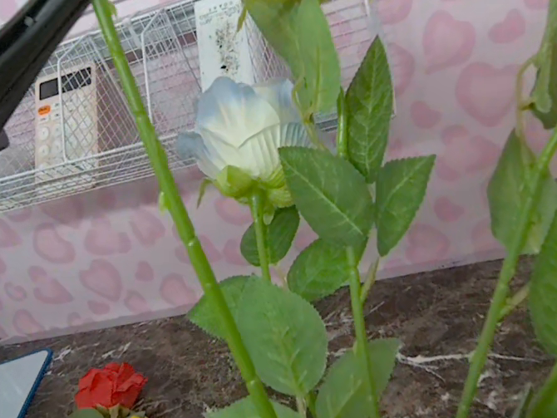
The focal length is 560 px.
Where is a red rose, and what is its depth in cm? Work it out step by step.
Position in the image: (108, 389)
Opposite edges: (79, 386), (143, 386)
Span in the image = 143 − 79 = 64 px
Actual span ≈ 7.7 cm
Depth = focal length × actual span ÷ span in the image = 560 × 7.7 ÷ 64 = 67.4 cm
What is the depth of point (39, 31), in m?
0.189
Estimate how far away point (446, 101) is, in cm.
64.6
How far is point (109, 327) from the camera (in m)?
0.887
